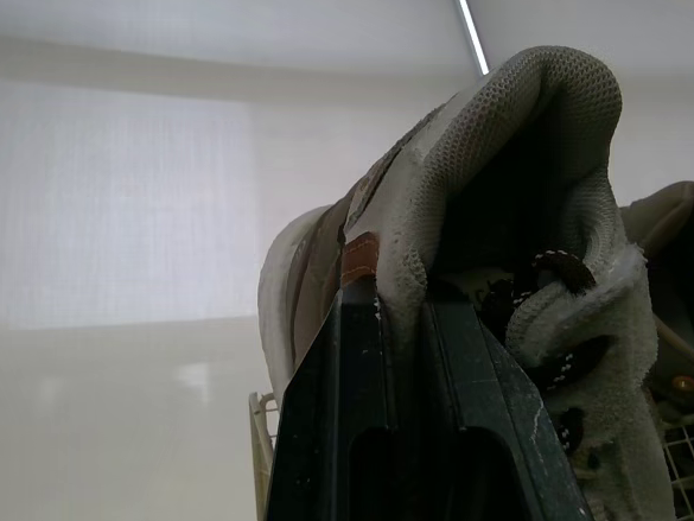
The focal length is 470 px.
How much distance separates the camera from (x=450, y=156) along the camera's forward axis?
0.08 m

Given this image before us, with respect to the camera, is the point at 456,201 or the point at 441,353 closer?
the point at 441,353

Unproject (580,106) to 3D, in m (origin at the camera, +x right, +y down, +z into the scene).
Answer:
(0.042, -0.028, 0.082)

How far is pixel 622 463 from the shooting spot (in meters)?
0.08

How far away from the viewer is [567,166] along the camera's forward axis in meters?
0.09

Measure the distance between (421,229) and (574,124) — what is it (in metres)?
0.04

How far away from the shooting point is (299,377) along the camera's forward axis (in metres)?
0.07

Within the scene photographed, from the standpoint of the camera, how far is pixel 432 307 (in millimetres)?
77

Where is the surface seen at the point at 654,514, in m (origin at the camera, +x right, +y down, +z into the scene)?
(0.055, 0.045, 0.083)

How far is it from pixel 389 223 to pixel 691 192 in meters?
0.25

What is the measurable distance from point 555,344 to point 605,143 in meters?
0.04

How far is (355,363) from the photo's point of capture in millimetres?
68

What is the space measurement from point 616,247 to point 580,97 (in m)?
0.03

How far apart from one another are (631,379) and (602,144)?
0.04 meters

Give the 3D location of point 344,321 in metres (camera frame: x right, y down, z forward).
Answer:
(0.000, 0.009, 0.074)

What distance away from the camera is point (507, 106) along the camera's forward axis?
81 mm

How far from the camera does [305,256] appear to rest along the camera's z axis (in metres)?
0.15

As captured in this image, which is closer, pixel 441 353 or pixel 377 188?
pixel 441 353

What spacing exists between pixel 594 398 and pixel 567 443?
0.40 inches

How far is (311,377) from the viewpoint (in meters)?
0.07
